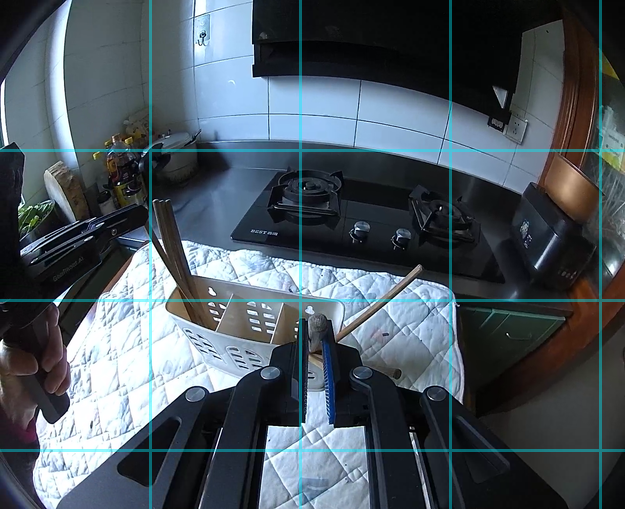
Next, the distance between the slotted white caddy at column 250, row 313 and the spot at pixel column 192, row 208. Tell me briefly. Roughly 55.2 centimeters.
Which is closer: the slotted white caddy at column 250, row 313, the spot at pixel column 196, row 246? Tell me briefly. I'd say the slotted white caddy at column 250, row 313.
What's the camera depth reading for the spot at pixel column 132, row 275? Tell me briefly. 44.7 centimeters, roughly.
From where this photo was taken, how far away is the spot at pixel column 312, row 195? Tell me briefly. Somewhere near 65.7 centimeters.
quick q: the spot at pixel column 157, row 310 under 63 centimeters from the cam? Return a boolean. True
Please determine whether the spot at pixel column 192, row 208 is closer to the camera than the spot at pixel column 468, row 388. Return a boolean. False
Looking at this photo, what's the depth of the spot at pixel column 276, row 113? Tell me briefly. 76.5 centimeters or so.
